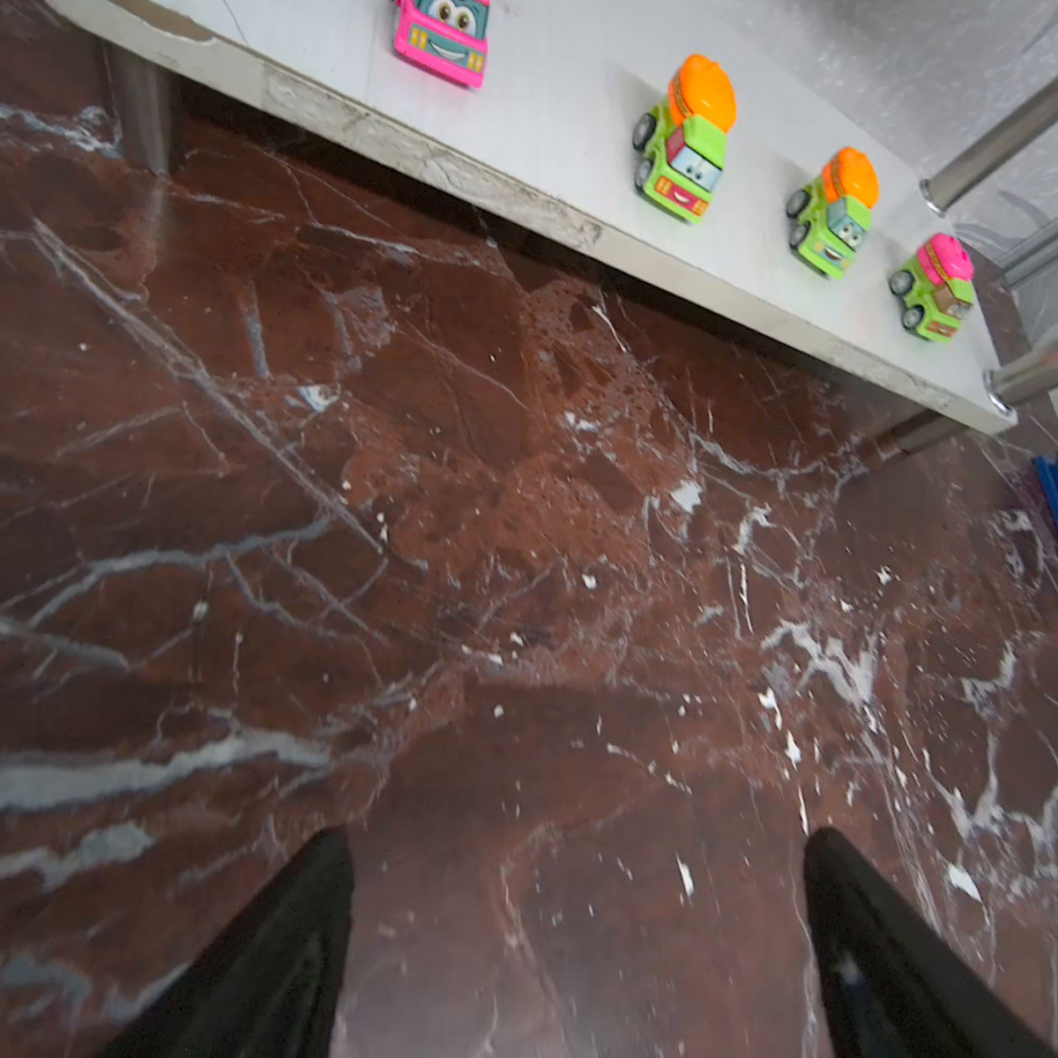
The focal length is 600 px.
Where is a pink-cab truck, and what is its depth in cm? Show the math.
Location: (461, 34)
Edge pixels: (394, 38), (486, 44)
Apparent size = √((486 − 394)² + (44 − 38)²) = 92 px
Real size ≈ 2.9 cm
Distance = focal length × real size ÷ apparent size = 600 × 2.9 ÷ 92 = 18.9 cm
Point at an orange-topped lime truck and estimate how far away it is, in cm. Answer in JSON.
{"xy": [685, 126], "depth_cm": 22.9}
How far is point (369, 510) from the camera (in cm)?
21.2
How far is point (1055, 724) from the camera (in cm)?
42.4
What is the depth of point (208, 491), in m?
0.186
